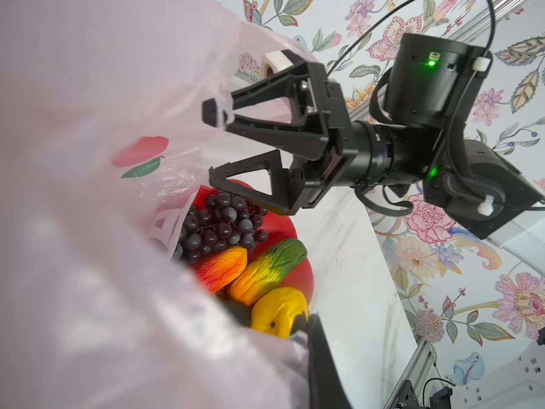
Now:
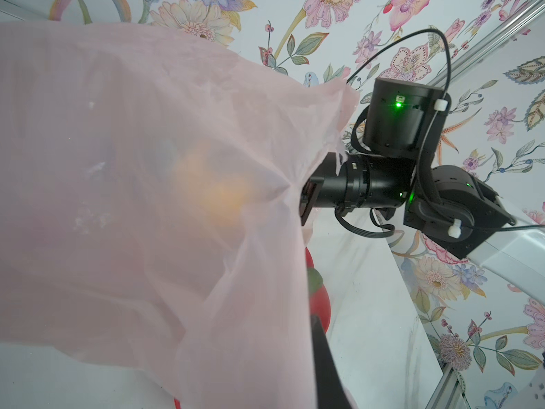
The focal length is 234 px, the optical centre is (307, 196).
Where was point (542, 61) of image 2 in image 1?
[531, 42]
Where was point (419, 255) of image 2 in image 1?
[400, 235]
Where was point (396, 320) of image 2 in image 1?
[376, 296]
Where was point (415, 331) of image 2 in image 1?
[393, 307]
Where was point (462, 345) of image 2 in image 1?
[437, 320]
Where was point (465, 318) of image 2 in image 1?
[441, 294]
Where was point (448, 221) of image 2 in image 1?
moved
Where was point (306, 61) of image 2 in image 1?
[295, 22]
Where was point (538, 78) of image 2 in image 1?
[526, 60]
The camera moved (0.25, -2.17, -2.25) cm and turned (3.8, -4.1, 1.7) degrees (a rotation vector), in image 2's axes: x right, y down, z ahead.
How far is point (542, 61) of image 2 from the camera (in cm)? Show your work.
Match in image 1: (531, 42)
Lens distortion: small, but non-square pixels can throw off triangulation
Depth by eye ≈ 61.4 cm
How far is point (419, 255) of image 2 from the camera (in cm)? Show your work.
Match in image 1: (400, 235)
Lens distortion: small
Corrected for the turn = (400, 235) rotated by (-3.8, 4.1, -1.7) degrees = (423, 250)
Disparity in y = 250 - 255 = -5 px, too small to triangulate
Depth by eye ≈ 78.1 cm
